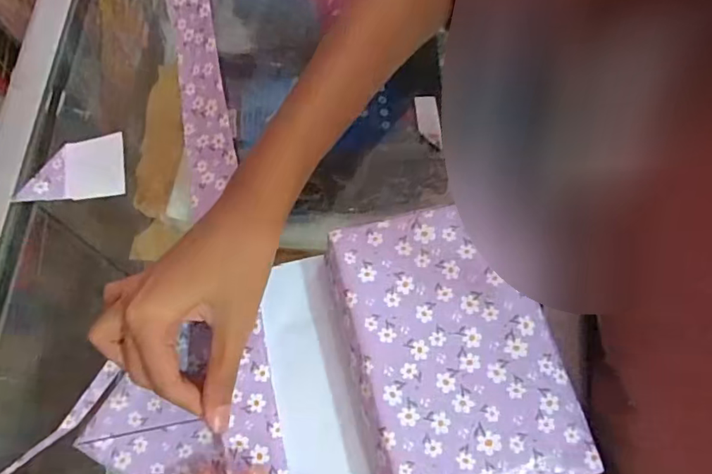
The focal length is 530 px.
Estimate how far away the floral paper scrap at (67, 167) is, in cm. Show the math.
Endpoints: (12, 198), (126, 186)
True size ≈ 7.4 cm
Size in the image = √((126 - 12)² + (198 - 186)²) = 115 px
Depth = focal length × true size / size in the image = 530 × 7.4 / 115 = 34.1 cm
